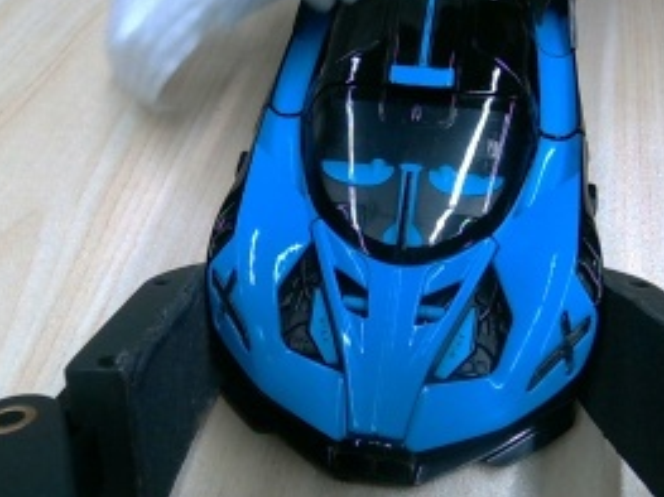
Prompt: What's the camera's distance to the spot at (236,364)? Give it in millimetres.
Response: The depth is 85 millimetres.

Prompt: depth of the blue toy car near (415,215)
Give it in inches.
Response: I'd estimate 3.4 inches.

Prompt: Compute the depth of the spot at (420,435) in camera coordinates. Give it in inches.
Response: 3.0 inches.

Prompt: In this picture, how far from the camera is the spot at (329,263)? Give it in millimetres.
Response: About 86 millimetres.

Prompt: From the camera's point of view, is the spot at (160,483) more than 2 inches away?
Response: yes

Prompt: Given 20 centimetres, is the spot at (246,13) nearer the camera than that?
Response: yes

